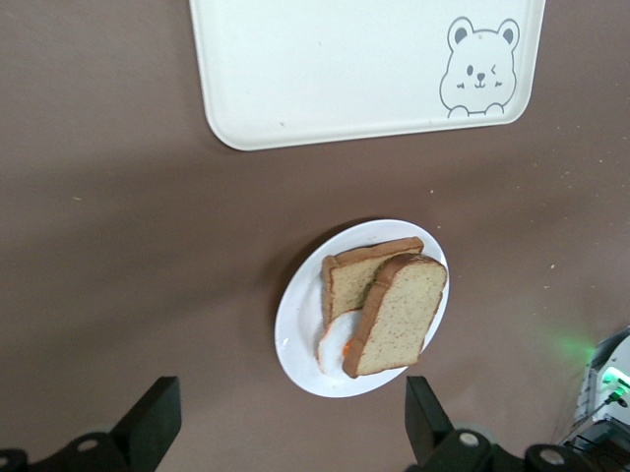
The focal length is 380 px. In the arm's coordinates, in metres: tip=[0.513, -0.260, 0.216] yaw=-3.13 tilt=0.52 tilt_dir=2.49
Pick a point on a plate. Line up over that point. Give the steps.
Plate: at (300, 319)
Spot straight below the gripper: (207, 225)
Offset right in the picture ≈ 0.080 m
Offset up in the picture ≈ -0.115 m
Picture right, in the arm's axes = (cos(yaw), sin(yaw)) = (cos(-3.13), sin(-3.13)) = (-1.000, -0.012)
Picture up, in the arm's axes = (-sin(yaw), cos(yaw)) = (0.012, -1.000)
Move = offset right * picture right + offset up * picture up = 0.080 * (-1.000, -0.012) + (-0.115) * (0.012, -1.000) = (-0.081, 0.114) m
Target = tip + move = (0.513, -0.260) + (-0.081, 0.114) = (0.432, -0.146) m
Length of the move = sqrt((-0.081)^2 + 0.114^2) = 0.140 m
Lined up before moving (within 0.02 m)? 0.140 >= 0.02, so no
